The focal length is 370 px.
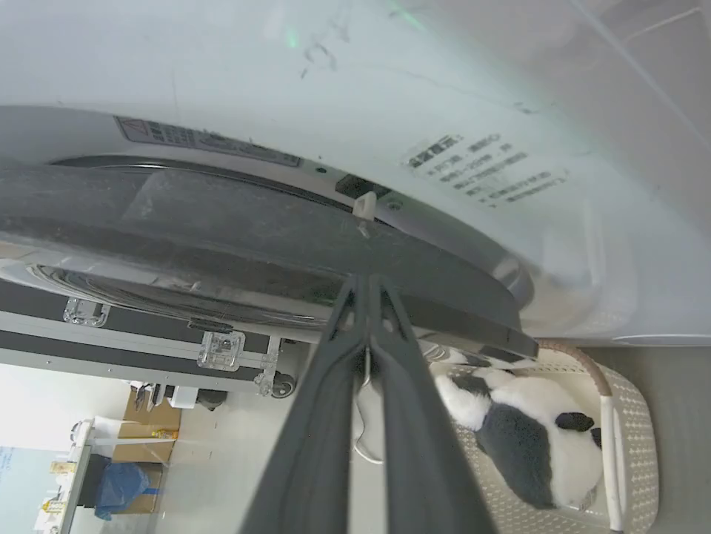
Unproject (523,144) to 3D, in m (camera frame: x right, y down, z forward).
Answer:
(0.048, -0.035, 0.102)

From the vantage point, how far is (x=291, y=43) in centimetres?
8.1

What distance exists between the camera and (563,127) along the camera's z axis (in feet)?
0.318

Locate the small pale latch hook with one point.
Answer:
(366, 203)

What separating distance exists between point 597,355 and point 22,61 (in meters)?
0.618

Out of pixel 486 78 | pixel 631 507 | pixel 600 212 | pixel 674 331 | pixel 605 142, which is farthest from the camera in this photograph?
pixel 631 507

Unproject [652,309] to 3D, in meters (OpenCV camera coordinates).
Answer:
(0.208, 0.030, 0.246)

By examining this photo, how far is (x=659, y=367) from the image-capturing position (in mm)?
436

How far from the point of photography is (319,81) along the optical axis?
9.1cm

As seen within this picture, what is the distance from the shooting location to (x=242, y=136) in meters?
0.118

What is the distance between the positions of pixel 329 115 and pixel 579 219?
0.106 metres

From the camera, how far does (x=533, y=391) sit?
1.548 feet

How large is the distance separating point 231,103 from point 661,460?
575 millimetres

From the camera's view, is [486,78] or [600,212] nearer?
[486,78]

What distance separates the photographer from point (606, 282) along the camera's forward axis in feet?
0.669

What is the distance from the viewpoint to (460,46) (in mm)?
78

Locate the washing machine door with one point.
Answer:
(184, 223)

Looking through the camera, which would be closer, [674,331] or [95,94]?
[95,94]

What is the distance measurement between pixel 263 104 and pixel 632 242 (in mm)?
161
